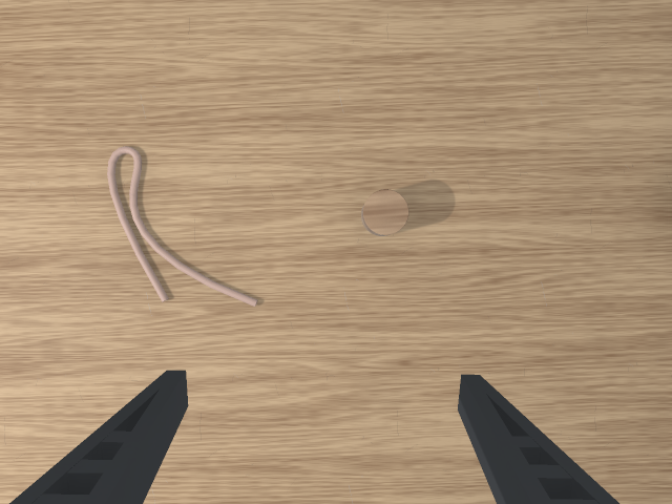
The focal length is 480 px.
i need the depth for point (204, 272)
No need to be exact.
Answer:
17 inches from the camera.
What's the camera depth reading for the cylinder at (384, 212)? No need to be exact.
Answer:
The camera is 15 inches from the cylinder at (384, 212).
How far is point (197, 107) from me, looking through this camera? No need to be exact.
Answer:
Point (197, 107) sits about 17 inches away.
Does point (53, 161) sit beyond the 8 inches mark from the camera? Yes or no?
Answer:
Yes.
How much distance separates the camera from point (21, 65)? No need to be exact.
Answer:
Approximately 17 inches.
distance camera point (193, 152)
No need to be exact.
Answer:
Maybe 17 inches.
the depth at point (134, 342)? No need to be exact.
Answer:
I'd estimate 17 inches.
